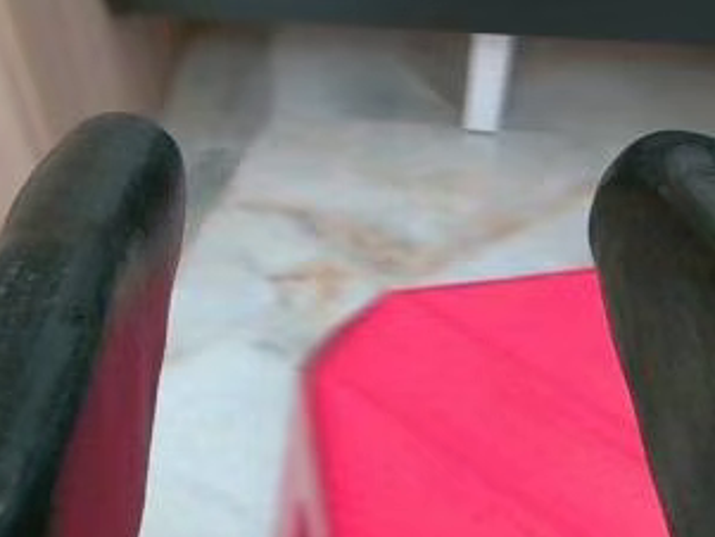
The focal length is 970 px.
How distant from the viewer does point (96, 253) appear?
0.244 ft

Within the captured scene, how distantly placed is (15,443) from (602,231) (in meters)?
0.069

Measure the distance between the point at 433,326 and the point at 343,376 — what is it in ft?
0.144

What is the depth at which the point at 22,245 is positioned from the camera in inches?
2.93

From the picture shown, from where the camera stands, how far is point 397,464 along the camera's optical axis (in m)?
0.361

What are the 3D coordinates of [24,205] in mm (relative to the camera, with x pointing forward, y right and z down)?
(84, -29, -6)

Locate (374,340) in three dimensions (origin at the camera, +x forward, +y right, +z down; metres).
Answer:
(0.396, 0.007, 0.029)

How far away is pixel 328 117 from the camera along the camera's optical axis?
1.096 meters

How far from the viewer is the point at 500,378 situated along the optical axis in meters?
0.385

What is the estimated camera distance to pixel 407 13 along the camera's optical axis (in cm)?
84.7

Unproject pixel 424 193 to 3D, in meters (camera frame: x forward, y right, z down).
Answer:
(1.024, 0.072, -0.081)

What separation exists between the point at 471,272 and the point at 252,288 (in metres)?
0.217

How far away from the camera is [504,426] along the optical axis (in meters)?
0.372

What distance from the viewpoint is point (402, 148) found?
1067mm

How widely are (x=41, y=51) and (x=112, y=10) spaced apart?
154mm

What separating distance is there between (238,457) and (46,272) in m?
0.790

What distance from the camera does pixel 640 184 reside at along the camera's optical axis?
97mm
